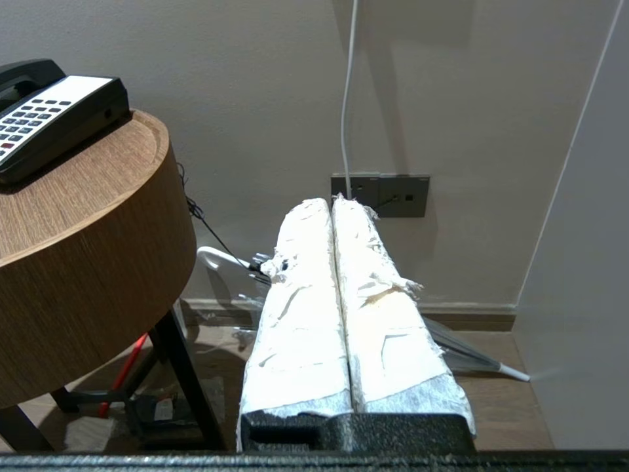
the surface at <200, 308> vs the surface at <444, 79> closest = The surface at <444, 79>.
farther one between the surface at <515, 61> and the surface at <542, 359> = The surface at <542, 359>.
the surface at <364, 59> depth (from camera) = 0.629 metres.
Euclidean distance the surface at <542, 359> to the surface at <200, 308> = 0.736 metres.
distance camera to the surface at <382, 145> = 0.717 metres.
